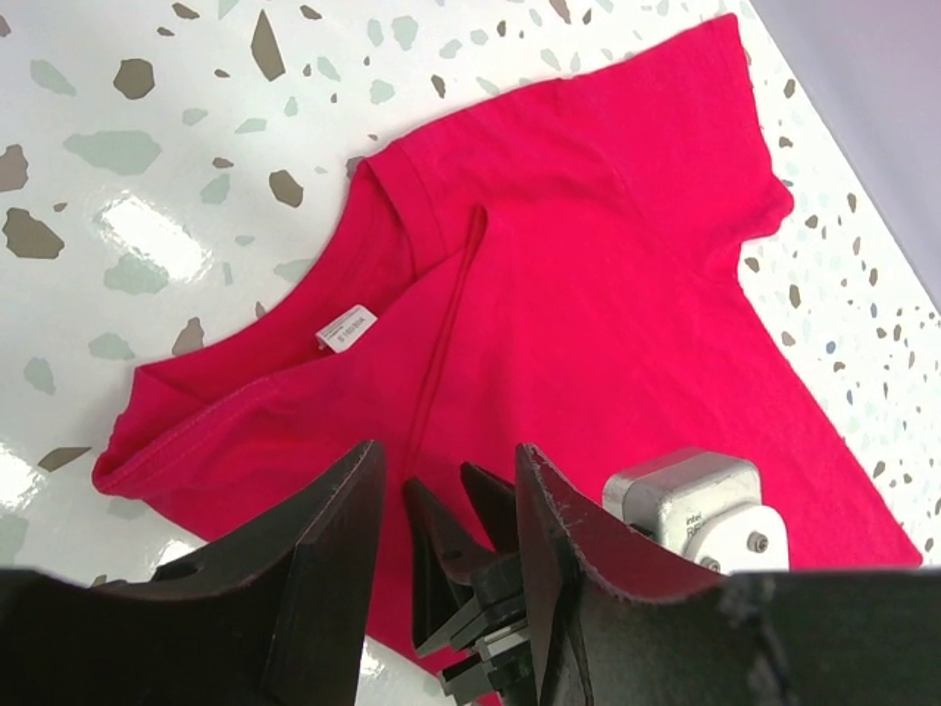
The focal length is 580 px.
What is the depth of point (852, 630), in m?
0.03
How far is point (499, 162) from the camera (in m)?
0.33
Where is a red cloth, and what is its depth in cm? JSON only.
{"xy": [537, 246], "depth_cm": 35.2}
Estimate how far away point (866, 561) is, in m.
0.55
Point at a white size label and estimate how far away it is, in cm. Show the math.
Position in the image: (350, 324)
Opposite edges: (325, 346), (369, 312)
Size in pixels = sqrt((369 - 325)^2 + (346 - 312)^2) = 56 px
Physical size ≈ 2.6 cm
Distance = focal length * physical size / size in pixels = 580 * 2.6 / 56 = 26.9 cm
